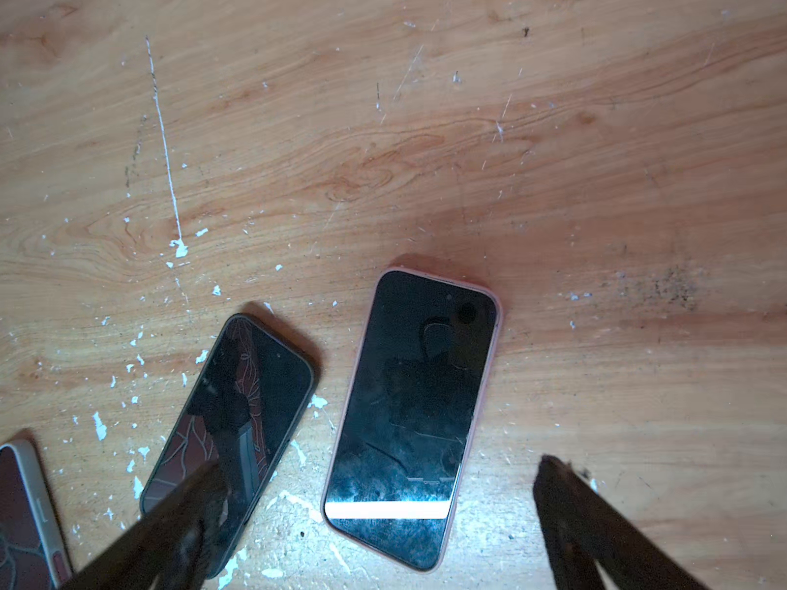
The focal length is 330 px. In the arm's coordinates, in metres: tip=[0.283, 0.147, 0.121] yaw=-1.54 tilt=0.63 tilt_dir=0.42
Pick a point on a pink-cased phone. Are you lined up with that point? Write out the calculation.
Pink-cased phone: at (413, 418)
Where the gripper would land, going straight down: (424, 400)
Gap right in the image ≈ -0.006 m
Gap up in the image ≈ -0.010 m
Image right, in the arm's axes = (cos(yaw), sin(yaw)) = (cos(-1.54), sin(-1.54)) = (0.031, -1.000)
Image up, in the arm's axes = (-sin(yaw), cos(yaw)) = (1.000, 0.031)
Move = gap right × image right + gap up × image up = -0.006 × (0.031, -1.000) + (-0.010) × (1.000, 0.031) = (-0.010, 0.006) m
Goal = tip + move = (0.283, 0.147) + (-0.010, 0.006) = (0.273, 0.153) m
Length of the move = √((-0.010)² + 0.006²) = 0.012 m
Lined up (within 0.02 m)? 0.012 < 0.02, so yes
